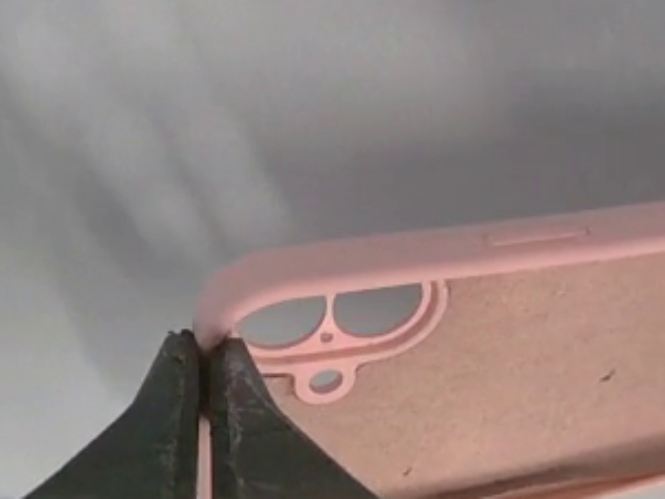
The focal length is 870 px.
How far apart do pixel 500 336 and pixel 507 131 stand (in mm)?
54

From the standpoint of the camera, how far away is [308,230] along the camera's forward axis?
0.203 m

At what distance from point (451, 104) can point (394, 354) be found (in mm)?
63

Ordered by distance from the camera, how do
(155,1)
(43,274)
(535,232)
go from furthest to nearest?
(43,274)
(155,1)
(535,232)

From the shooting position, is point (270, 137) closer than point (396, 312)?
No

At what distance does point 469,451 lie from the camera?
0.188 m

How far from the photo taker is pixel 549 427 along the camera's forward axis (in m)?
0.189

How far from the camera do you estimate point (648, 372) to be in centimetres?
18.5

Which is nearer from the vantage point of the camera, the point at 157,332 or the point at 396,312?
the point at 396,312

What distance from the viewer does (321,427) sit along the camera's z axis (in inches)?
6.71

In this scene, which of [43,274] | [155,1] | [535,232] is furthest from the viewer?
[43,274]

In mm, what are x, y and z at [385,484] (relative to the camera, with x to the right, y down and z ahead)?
(11, 50, 187)

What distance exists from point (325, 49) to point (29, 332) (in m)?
0.097

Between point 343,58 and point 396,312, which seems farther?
point 343,58

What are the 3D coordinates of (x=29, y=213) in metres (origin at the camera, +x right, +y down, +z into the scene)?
(-0.070, -0.008, 0.192)

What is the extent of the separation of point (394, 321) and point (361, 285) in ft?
0.071

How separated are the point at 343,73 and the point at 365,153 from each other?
1.9cm

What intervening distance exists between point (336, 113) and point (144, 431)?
11.1 cm

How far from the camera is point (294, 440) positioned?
0.314 feet

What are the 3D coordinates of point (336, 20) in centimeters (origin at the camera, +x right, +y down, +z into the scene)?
(0.1, -4.9, 18.5)

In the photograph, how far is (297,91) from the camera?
190 millimetres

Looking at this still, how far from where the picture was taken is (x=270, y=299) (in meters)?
0.142

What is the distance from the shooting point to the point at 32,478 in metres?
0.220
